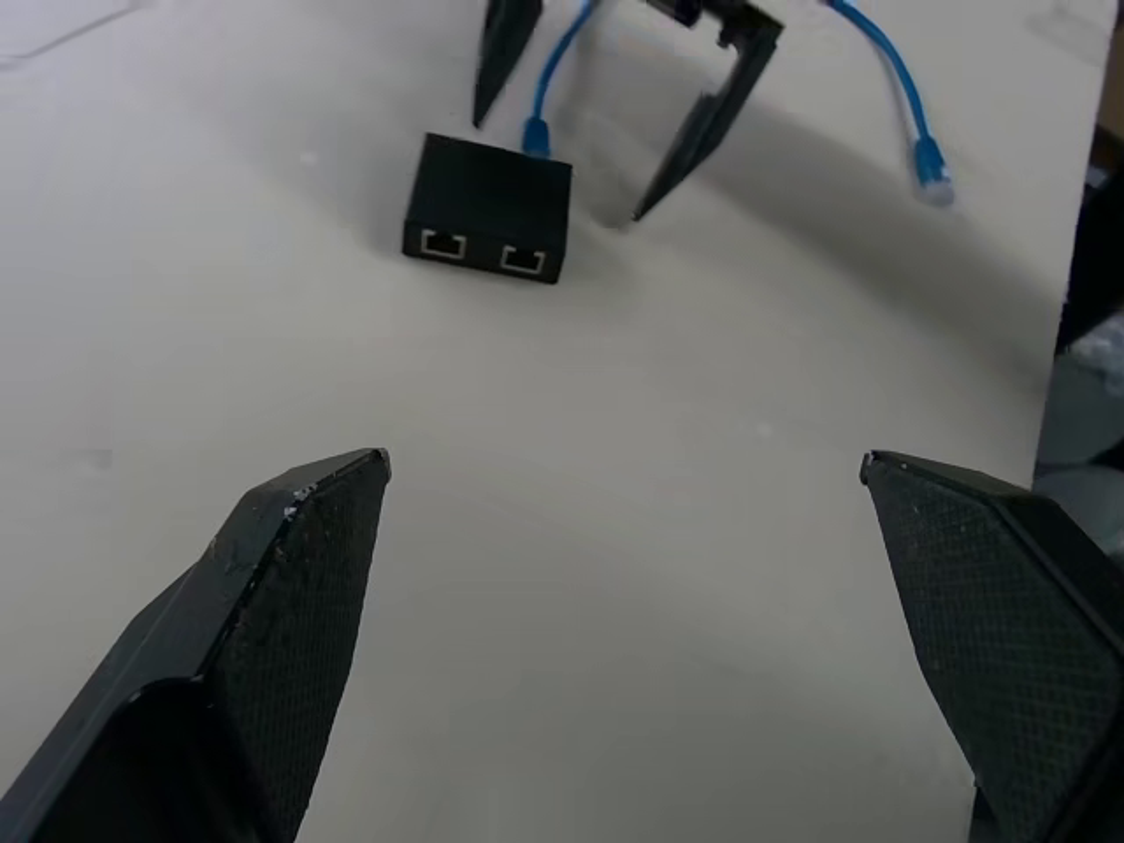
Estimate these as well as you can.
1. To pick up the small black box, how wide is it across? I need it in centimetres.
5.2cm.
